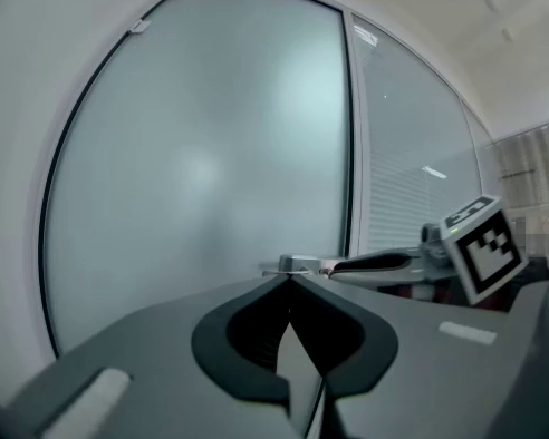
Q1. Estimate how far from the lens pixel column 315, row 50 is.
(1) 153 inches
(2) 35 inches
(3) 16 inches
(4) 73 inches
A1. 3

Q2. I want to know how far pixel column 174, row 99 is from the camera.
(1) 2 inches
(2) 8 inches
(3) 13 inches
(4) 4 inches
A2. 3

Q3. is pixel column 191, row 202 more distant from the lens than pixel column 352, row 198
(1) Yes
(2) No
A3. 2

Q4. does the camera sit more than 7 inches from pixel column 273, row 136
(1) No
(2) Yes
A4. 2

